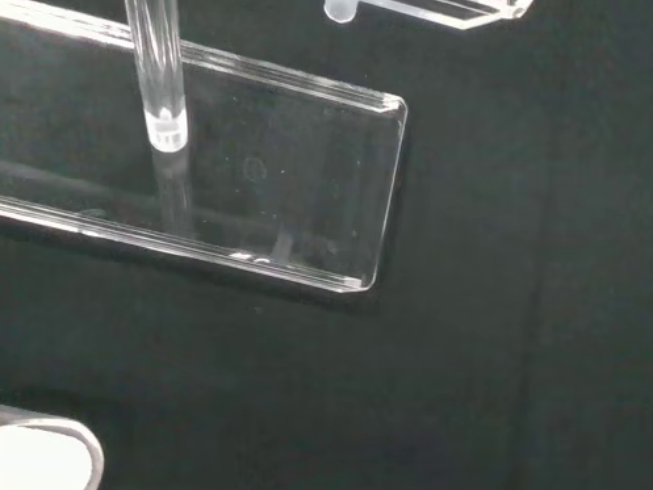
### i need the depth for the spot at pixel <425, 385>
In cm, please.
Approximately 33.0 centimeters.

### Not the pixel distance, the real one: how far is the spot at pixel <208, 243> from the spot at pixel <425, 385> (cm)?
Looks like 10.7 centimeters.

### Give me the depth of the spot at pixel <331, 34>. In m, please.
The depth is 0.380 meters.

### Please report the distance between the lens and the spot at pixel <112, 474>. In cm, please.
Maybe 30.3 centimeters.

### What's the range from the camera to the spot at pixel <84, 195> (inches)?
It's roughly 13.2 inches from the lens.

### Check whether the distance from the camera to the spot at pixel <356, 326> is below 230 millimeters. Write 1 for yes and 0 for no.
0

